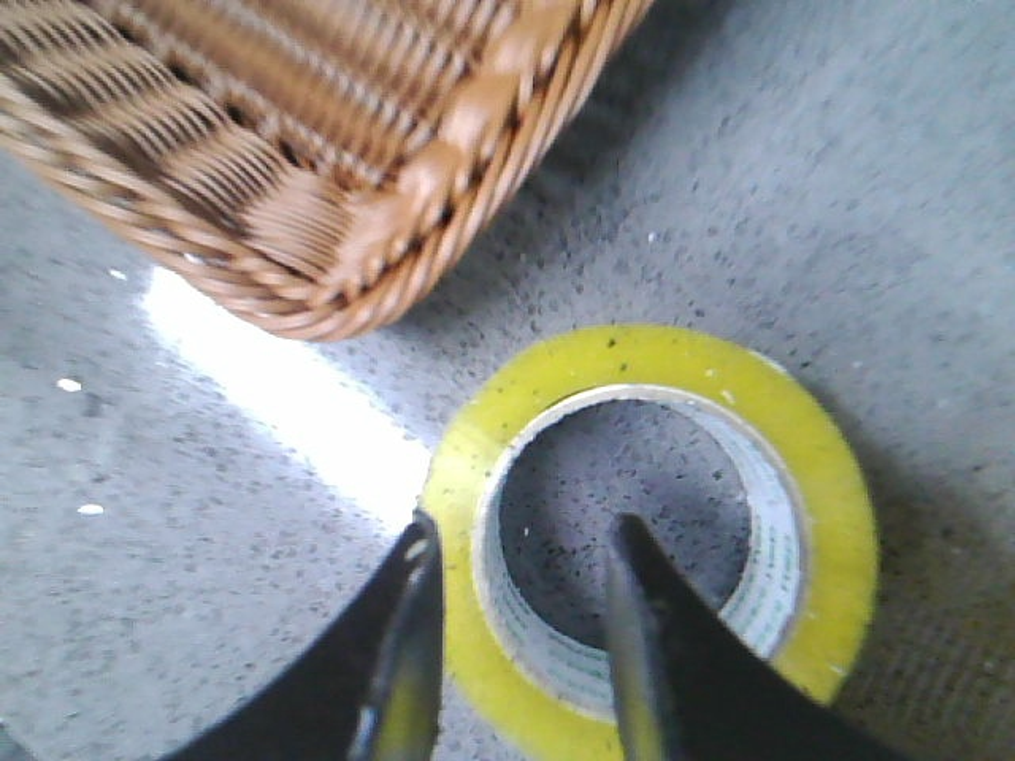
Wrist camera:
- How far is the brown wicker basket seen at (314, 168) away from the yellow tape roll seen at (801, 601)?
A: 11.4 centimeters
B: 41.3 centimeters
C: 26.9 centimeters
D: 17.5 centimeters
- D: 17.5 centimeters
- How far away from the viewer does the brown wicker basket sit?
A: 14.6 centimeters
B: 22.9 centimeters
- B: 22.9 centimeters
